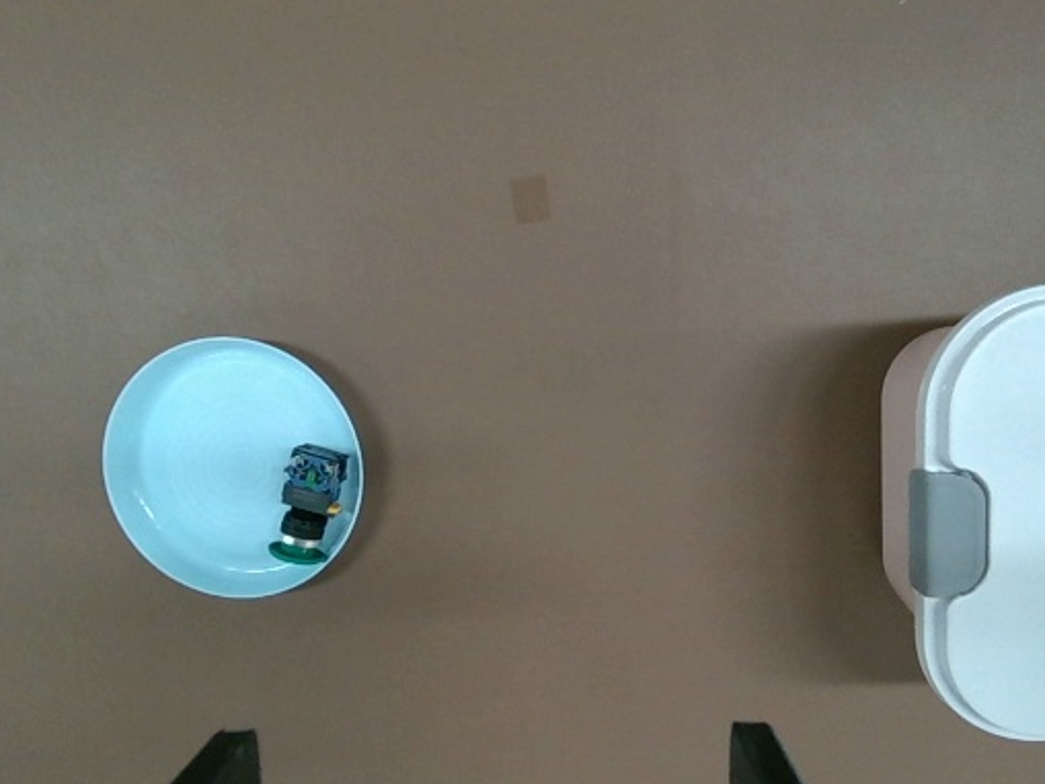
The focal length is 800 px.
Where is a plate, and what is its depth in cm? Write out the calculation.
Position in the image: (204, 429)
Edge pixels: (103, 467), (362, 467)
Apparent span = 362 - 103 = 259 px
Real span ≈ 18.6 cm
Depth = focal length × real span / apparent span = 800 × 18.6 / 259 = 57.5 cm
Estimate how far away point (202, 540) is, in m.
0.581
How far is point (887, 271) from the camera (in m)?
0.525
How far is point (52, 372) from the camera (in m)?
0.570
